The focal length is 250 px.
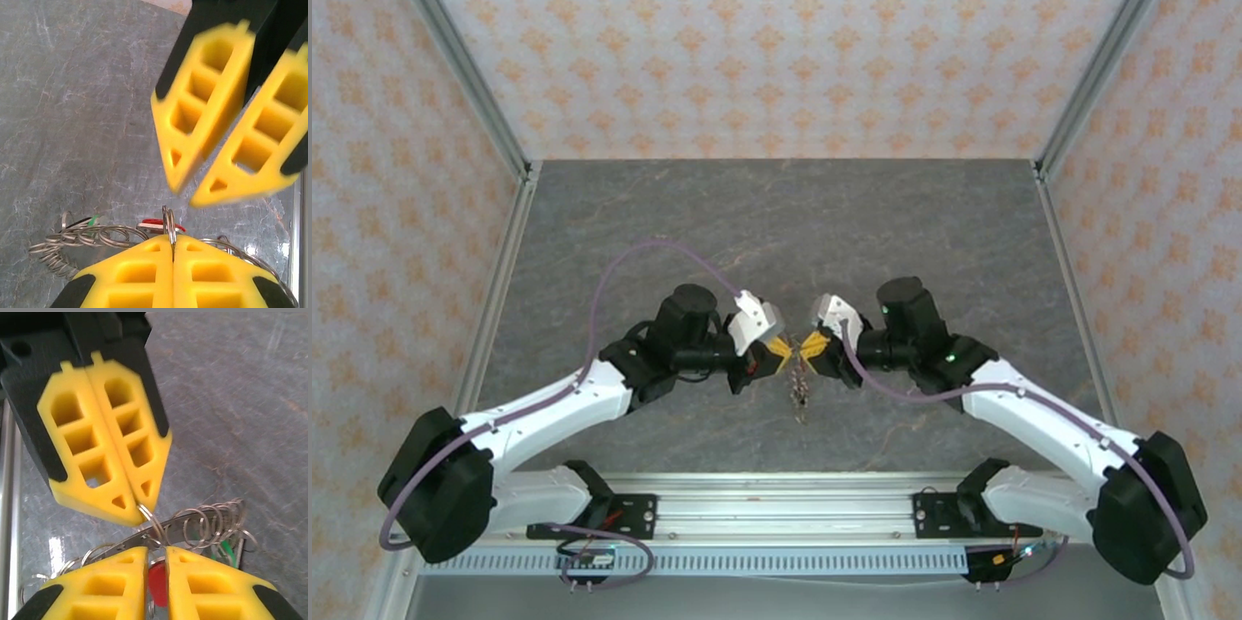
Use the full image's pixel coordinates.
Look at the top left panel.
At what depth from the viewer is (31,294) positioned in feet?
0.71

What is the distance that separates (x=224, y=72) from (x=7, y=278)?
0.24 m

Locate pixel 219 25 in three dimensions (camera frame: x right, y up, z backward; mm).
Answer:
(22, 44, -85)

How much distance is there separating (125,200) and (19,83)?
0.23 meters

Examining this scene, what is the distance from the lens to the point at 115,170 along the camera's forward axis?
301 millimetres

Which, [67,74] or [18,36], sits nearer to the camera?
[67,74]

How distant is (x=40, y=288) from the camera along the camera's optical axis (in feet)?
0.73

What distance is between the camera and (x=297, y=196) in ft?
1.02

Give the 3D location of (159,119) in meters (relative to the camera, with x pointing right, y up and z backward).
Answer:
(0.002, 0.013, -0.095)

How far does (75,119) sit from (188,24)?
27.5 cm

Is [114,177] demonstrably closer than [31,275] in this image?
No

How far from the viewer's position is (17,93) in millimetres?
352

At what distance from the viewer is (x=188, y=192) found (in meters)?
0.29

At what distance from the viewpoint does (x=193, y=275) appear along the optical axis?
2.70 inches

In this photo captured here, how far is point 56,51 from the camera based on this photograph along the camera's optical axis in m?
0.42

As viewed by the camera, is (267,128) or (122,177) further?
(122,177)

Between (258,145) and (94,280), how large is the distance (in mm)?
62
